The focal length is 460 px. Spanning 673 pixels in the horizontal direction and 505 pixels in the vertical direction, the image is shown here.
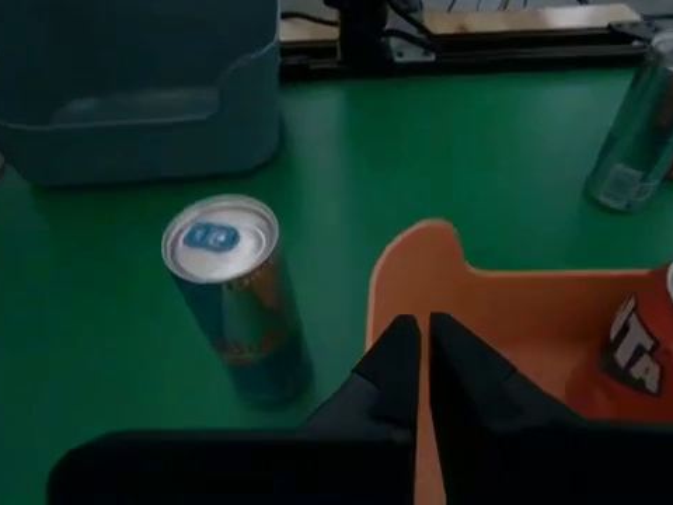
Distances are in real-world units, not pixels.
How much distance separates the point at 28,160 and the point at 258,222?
30.3 centimetres

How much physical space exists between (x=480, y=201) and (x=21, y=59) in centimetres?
46.5

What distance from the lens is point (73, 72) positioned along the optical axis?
1.701ft

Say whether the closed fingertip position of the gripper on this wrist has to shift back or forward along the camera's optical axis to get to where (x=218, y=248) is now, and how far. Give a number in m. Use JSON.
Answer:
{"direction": "forward", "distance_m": 0.099}

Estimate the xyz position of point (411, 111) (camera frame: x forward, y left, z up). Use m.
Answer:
(0.506, -0.084, 0.156)

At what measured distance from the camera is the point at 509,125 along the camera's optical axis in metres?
0.48

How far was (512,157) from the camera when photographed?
0.44 m

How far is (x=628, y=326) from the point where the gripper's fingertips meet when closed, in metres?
0.15

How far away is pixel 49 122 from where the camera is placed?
0.51 metres

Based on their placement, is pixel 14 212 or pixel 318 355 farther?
pixel 14 212

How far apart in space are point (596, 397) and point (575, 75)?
1.472 feet

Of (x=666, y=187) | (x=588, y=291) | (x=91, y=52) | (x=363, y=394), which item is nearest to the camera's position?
(x=363, y=394)

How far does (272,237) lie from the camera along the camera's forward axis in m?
0.21

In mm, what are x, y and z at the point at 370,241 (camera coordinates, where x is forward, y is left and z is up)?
(383, -29, 9)

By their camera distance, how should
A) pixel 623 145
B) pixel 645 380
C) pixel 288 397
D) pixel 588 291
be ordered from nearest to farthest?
pixel 645 380
pixel 588 291
pixel 288 397
pixel 623 145

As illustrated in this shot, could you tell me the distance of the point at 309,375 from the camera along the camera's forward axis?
0.30 metres

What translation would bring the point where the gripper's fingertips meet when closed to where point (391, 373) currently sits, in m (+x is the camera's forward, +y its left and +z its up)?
(-0.034, 0.009, 0.000)

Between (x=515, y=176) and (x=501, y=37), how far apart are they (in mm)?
262

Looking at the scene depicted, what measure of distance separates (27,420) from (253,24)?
1.313 feet

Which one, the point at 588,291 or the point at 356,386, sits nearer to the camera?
the point at 356,386

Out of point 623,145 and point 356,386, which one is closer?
point 356,386

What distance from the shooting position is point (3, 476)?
0.920ft

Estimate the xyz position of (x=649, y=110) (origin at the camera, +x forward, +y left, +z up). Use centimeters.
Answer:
(31.2, -22.4, 10.2)

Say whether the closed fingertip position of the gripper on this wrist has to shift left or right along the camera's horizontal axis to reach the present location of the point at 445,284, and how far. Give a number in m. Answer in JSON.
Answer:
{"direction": "right", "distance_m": 0.043}

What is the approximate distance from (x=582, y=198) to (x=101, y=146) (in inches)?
16.54

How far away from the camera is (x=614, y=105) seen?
1.608 feet

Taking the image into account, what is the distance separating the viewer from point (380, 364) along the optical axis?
7.8 cm
